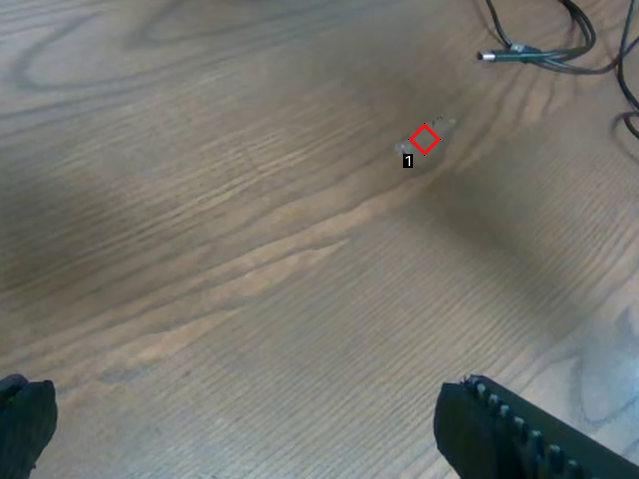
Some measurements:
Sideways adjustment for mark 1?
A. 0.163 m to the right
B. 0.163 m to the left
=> A
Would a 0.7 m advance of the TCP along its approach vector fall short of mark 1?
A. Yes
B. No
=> B
